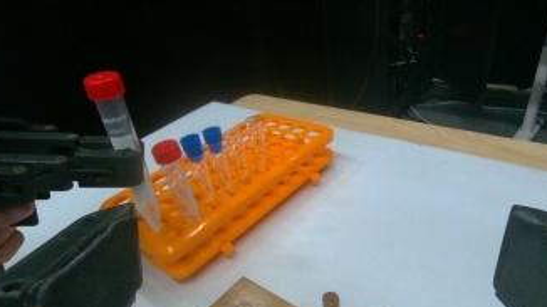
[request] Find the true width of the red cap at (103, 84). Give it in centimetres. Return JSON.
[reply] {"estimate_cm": 2.1}
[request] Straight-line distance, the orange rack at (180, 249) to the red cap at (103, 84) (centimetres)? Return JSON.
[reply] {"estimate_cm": 14.0}
